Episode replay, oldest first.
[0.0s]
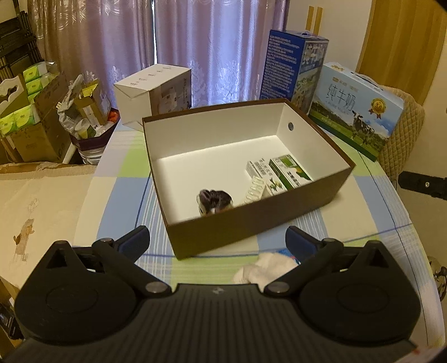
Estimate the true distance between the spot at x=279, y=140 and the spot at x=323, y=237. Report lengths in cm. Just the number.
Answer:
28.4
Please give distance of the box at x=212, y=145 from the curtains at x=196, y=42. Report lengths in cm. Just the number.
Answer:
105.8
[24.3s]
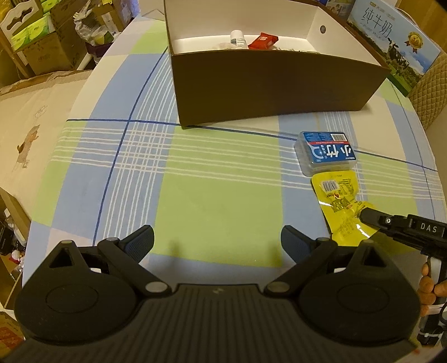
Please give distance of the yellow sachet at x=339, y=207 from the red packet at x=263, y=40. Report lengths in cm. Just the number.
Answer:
33.2
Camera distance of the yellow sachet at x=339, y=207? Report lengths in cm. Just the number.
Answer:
23.4
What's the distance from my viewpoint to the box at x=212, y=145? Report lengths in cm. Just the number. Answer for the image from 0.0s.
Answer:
49.6
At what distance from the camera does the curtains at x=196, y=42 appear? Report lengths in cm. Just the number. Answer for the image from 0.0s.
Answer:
116.2
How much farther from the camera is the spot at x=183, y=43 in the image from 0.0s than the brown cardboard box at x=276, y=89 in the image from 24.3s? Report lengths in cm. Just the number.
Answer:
92.1
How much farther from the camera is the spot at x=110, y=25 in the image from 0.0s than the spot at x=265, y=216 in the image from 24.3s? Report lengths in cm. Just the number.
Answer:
73.6
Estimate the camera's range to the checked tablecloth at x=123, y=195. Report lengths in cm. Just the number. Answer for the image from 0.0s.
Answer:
39.2
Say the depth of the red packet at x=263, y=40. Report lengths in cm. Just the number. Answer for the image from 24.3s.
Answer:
34.2
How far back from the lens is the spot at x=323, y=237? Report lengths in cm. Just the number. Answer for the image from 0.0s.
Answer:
35.4
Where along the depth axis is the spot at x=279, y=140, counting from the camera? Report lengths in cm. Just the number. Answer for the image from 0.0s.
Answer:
53.7
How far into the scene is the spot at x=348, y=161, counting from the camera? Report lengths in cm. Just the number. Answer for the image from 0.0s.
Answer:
33.8
